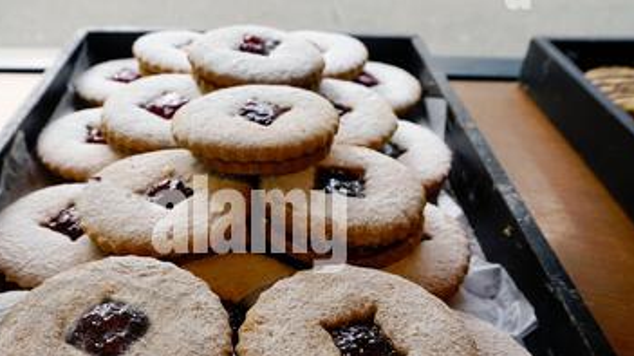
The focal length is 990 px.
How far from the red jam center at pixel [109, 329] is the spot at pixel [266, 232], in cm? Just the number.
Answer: 8
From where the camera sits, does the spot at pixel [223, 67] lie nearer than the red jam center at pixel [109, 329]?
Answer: No
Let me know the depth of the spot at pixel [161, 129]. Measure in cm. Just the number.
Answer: 41
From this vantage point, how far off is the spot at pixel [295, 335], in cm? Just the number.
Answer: 31
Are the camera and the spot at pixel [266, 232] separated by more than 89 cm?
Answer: No
